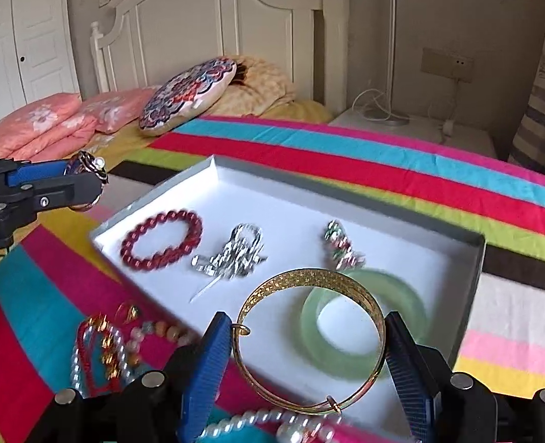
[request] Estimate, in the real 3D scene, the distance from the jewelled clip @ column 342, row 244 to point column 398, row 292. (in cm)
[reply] 6.6
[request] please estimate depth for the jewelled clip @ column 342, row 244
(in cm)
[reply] 23.9
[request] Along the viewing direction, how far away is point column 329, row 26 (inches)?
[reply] 35.6
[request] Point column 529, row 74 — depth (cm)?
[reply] 67.0
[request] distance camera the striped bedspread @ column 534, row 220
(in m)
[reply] 0.257
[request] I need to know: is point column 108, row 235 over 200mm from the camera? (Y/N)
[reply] Y
